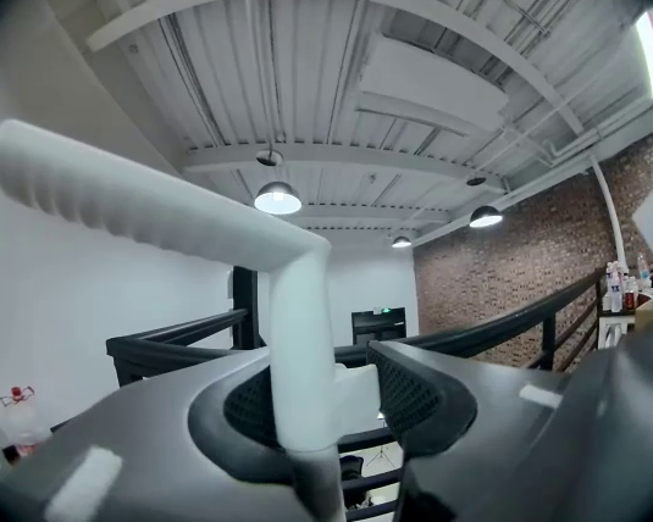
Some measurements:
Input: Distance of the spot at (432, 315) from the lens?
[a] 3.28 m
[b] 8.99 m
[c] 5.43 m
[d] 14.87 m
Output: [c]
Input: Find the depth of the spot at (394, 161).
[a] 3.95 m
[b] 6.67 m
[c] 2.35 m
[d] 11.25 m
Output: [c]
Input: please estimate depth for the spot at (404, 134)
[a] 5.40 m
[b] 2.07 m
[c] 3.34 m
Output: [b]
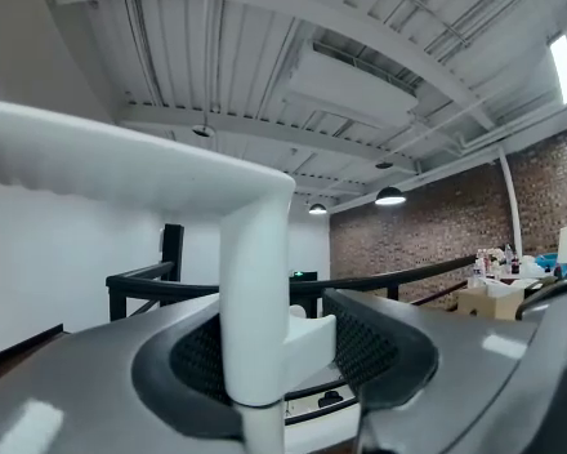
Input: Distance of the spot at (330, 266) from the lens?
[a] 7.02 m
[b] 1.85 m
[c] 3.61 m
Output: [a]
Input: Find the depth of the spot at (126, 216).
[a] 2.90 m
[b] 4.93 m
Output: [a]
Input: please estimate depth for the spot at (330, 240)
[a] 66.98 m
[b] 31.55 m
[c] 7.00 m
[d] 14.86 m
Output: [c]
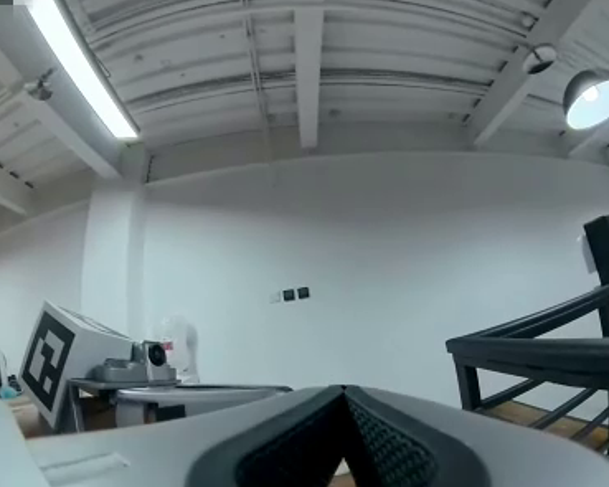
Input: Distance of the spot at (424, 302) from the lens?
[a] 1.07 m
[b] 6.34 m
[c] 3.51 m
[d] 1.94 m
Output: [d]
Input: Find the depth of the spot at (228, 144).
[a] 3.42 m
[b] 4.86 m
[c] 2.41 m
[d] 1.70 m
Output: [c]
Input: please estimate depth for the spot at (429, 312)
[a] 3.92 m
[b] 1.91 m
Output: [b]
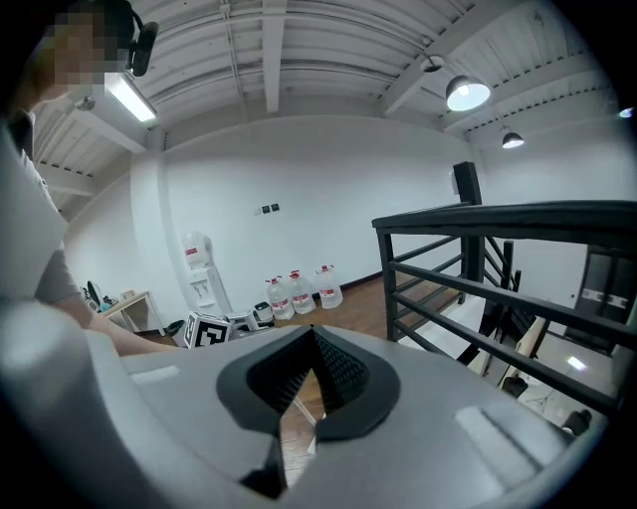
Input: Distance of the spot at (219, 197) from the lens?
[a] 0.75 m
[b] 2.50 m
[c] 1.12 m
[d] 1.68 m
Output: [d]
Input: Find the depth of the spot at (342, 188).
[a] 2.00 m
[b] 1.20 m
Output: [a]
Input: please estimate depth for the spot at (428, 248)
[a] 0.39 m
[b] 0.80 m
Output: [b]
